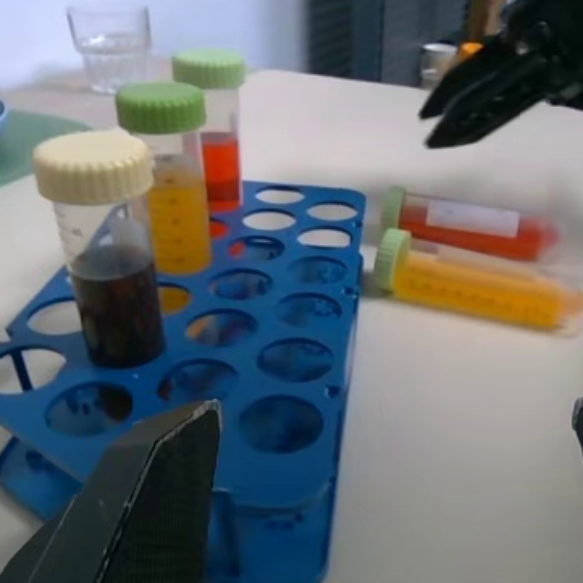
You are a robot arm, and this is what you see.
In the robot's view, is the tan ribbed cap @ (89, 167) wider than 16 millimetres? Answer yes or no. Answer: Yes.
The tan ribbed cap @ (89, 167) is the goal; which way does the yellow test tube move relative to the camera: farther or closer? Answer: Closer.
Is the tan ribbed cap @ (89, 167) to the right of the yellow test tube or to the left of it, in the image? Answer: Left.
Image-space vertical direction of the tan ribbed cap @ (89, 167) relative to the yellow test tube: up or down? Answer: Up.
